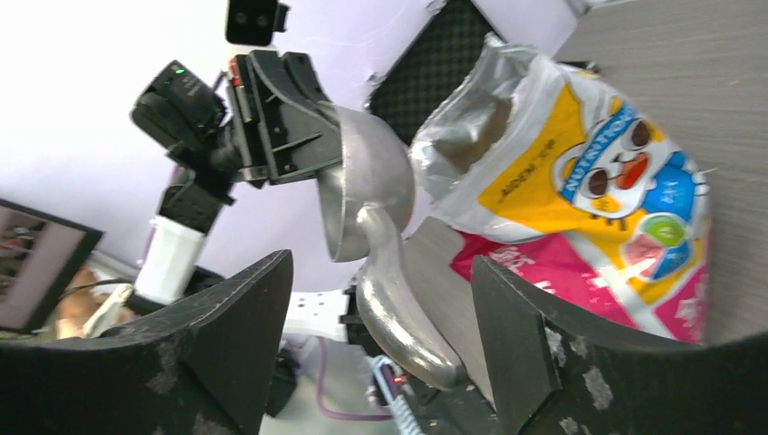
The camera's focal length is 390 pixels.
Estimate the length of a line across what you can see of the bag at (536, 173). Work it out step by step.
Actual size: about 26.9 cm
Opposite edges: (415, 138), (709, 224)
Size in the image = sqrt((709 - 415)^2 + (224 - 138)^2) = 306 px
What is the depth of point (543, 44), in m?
0.885
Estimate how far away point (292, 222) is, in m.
0.834
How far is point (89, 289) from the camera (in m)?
0.689
